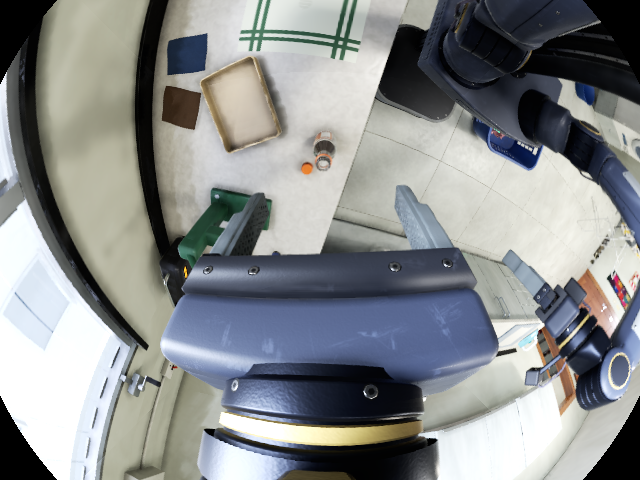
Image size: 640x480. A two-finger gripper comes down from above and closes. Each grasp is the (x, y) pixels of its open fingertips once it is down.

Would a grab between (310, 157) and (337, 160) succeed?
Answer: Yes

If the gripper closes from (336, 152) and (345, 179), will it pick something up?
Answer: No

